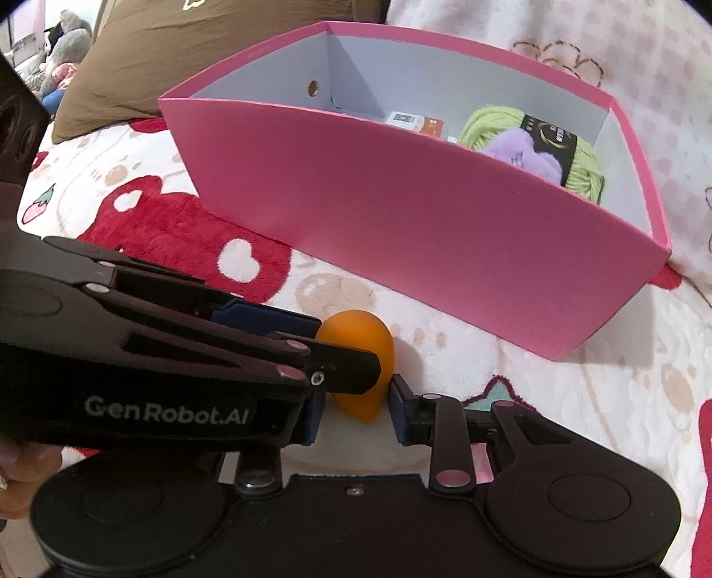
What distance separates the pink box at pixel <400, 222> from the camera?
Answer:
About 6.0 inches.
Of the surface at <537, 198> and the sponge at pixel <358, 327>, which one is farther from the camera?
Answer:
The sponge at pixel <358, 327>.
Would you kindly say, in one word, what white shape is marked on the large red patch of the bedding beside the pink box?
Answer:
Heart
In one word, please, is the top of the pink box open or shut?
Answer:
Open
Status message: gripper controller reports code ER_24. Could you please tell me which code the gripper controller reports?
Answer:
The code is ER_24.
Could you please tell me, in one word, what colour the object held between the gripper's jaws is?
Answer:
Orange
